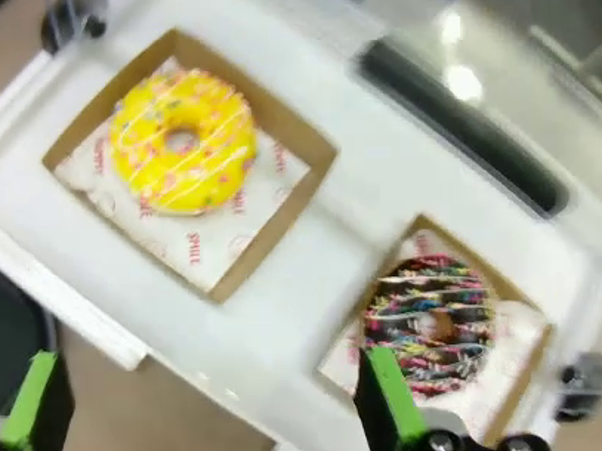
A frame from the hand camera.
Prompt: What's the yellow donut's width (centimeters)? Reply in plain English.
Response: I'd put it at 8.9 cm.

